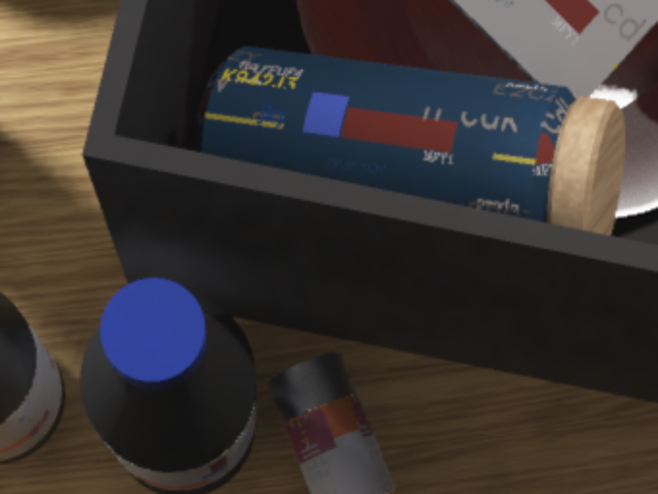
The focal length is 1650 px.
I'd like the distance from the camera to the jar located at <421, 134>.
approximately 57.9 centimeters
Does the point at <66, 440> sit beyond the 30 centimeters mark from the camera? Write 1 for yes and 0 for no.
1
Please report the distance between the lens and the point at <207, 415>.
approximately 54.1 centimeters
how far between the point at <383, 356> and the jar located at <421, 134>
approximately 15.9 centimeters
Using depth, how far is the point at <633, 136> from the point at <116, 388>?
approximately 29.8 centimeters
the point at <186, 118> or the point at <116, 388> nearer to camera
the point at <116, 388>
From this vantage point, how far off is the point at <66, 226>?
approximately 71.8 centimeters
